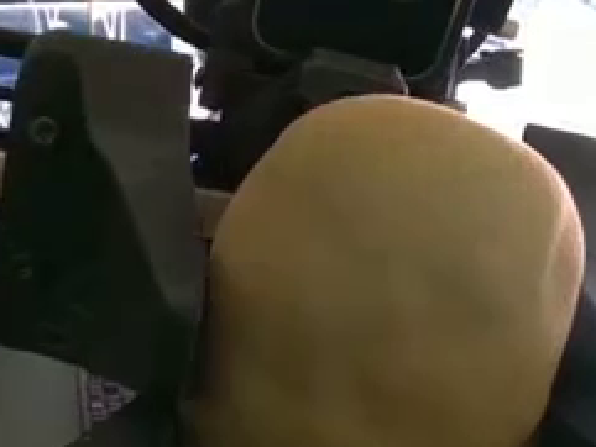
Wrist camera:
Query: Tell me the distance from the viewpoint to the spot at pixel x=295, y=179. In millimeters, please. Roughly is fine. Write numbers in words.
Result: ninety-two millimetres
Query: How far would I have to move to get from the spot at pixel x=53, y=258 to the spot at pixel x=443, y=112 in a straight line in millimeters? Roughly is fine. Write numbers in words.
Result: seventy-nine millimetres
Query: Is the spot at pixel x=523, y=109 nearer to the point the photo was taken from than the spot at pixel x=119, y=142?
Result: no
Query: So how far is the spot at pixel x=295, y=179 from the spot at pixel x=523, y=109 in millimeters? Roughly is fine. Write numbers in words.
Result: three thousand five hundred forty-eight millimetres
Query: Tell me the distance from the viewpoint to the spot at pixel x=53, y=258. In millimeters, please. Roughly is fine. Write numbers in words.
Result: one hundred forty-one millimetres
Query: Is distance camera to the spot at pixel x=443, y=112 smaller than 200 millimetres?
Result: yes
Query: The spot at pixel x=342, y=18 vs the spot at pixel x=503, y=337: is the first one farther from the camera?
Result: yes
